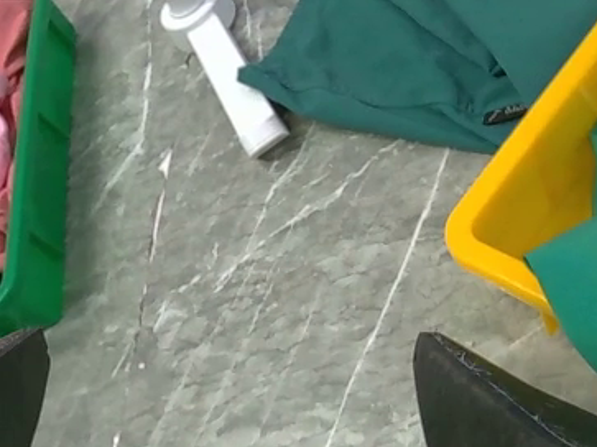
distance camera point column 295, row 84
44.7 centimeters from the camera.
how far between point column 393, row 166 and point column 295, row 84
I get 9.9 centimeters.
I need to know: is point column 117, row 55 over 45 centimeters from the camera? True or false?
True.
